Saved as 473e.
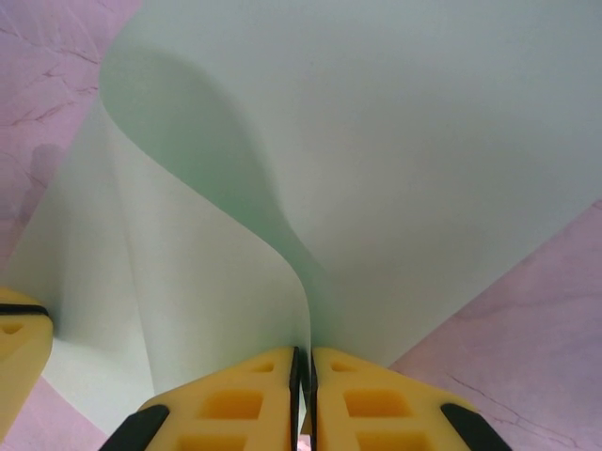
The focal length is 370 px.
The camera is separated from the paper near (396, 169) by 7.9 cm.
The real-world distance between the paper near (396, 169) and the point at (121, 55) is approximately 7.0 cm.
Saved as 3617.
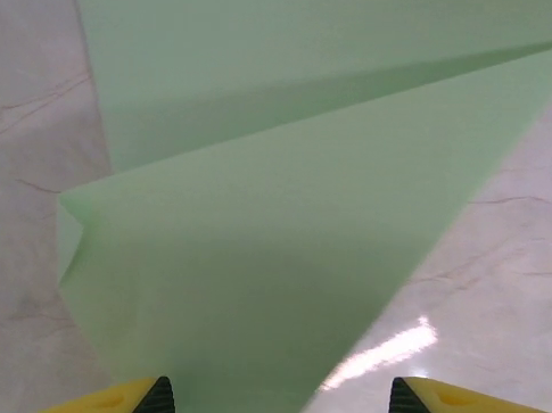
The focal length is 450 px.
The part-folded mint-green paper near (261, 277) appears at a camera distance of 11.4 cm.
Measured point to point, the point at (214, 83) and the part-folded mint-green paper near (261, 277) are 5.1 cm apart.
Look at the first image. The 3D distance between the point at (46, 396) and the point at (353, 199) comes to 12.5 cm.
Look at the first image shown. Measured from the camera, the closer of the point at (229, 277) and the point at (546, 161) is the point at (546, 161).
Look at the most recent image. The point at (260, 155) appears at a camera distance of 11.4 cm.
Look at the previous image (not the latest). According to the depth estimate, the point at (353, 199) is 8.3 cm from the camera.
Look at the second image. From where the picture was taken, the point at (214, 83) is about 11.7 cm away.
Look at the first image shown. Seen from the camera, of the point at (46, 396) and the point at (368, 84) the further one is the point at (46, 396).
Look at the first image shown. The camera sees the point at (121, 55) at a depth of 8.8 cm.
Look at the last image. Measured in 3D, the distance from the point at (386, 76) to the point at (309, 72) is 2.2 cm.
